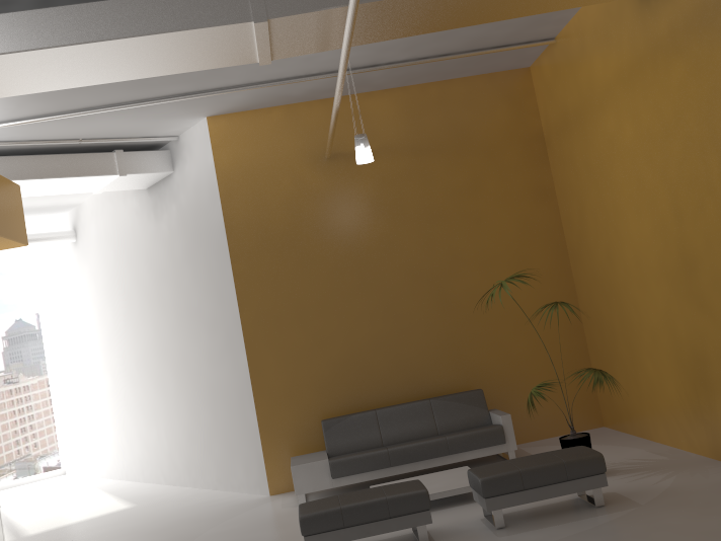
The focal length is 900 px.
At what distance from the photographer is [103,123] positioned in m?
10.2

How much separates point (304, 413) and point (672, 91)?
555 centimetres

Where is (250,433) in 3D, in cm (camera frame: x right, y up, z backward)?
(-129, -190, -1069)

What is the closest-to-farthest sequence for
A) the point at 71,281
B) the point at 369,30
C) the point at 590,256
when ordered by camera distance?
the point at 369,30 < the point at 590,256 < the point at 71,281

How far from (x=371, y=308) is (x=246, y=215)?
1847 millimetres

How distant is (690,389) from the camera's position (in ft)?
26.8

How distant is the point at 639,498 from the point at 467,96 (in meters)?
5.61

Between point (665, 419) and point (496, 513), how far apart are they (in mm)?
2741

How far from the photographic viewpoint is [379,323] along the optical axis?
10.7 meters

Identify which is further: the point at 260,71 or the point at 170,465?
the point at 170,465

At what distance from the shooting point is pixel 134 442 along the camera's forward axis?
13.9 metres

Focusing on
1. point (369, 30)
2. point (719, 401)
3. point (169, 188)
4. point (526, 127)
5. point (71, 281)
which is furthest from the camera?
point (71, 281)

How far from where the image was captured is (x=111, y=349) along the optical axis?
1430 centimetres

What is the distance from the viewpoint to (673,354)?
837 cm

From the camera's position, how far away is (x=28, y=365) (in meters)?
17.0

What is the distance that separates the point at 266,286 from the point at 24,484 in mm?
8629

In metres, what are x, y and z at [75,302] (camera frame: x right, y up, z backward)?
(-4.87, -0.54, -15.54)

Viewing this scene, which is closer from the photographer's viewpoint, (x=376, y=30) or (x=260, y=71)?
(x=376, y=30)

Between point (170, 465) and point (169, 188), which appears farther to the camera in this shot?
point (170, 465)

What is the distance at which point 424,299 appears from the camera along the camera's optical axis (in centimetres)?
1076

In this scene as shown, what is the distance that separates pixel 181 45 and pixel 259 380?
4.89m

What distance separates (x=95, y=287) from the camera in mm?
14617

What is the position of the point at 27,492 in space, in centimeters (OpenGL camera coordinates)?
(-553, -369, -1532)
